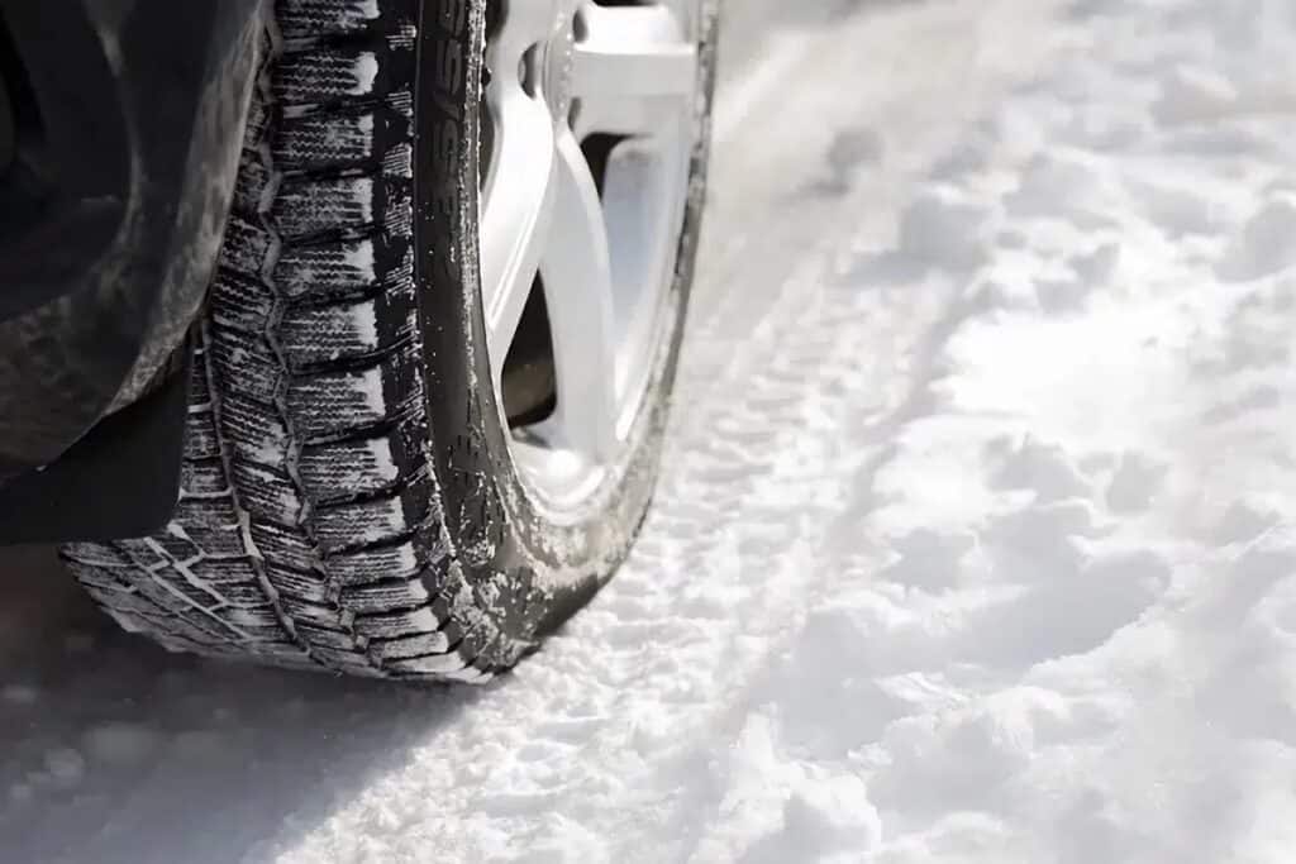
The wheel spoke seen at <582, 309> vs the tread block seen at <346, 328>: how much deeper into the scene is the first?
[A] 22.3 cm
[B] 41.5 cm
A
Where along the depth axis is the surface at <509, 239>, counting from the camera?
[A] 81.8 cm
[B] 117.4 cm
A
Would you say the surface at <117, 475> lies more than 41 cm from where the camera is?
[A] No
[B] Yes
B
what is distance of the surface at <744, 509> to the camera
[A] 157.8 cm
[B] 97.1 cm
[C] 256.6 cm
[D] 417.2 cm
B
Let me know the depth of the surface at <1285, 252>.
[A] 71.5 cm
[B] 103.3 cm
B
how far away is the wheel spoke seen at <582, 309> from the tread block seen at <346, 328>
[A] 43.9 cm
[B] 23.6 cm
B
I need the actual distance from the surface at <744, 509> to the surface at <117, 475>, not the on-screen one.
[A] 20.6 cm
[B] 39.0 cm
B
